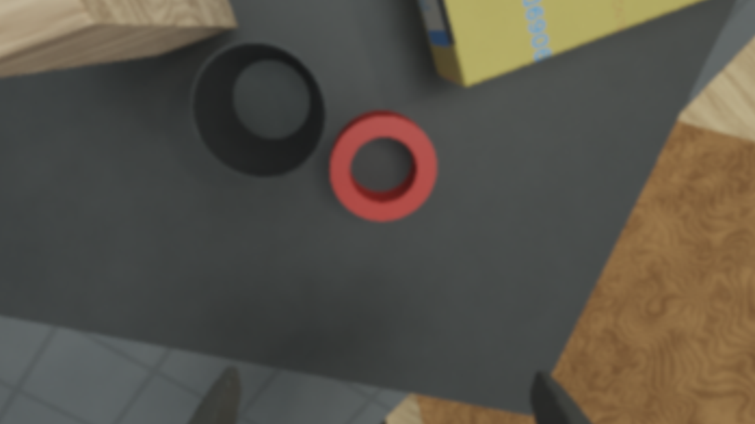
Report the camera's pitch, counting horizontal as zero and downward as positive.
70 degrees
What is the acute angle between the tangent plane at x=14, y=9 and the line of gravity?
90 degrees
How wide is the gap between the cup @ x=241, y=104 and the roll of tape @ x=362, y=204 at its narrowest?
12 mm
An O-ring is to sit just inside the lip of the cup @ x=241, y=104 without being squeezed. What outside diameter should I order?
52 mm
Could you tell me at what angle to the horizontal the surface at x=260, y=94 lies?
0 degrees
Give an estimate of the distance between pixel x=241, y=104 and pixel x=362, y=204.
73 mm
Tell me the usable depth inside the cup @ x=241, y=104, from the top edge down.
40 mm
